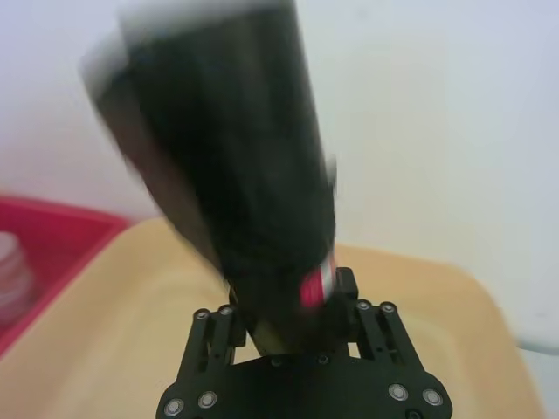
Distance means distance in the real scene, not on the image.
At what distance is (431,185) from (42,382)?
347mm

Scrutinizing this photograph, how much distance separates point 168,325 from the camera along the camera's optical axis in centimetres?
33.5

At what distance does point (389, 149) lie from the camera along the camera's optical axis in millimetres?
277

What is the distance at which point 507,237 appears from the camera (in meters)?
0.30

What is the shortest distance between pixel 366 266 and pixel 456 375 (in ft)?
0.39

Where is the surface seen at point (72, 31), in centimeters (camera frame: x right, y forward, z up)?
(-16.7, 27.3, 14.3)

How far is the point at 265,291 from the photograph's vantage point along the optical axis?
4.57 inches

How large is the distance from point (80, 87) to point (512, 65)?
0.34 m

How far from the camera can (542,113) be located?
235 mm

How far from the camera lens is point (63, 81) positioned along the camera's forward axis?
0.30 m

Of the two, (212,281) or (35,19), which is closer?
(35,19)

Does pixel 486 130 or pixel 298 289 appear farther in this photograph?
pixel 486 130

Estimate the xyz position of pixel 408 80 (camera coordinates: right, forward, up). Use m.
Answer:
(0.091, 0.243, 0.092)

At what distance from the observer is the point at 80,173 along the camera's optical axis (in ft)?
1.17

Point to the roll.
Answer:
(237, 175)

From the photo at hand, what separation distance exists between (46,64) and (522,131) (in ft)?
1.27

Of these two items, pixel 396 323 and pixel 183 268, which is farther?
pixel 183 268

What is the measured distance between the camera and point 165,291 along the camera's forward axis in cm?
36.4
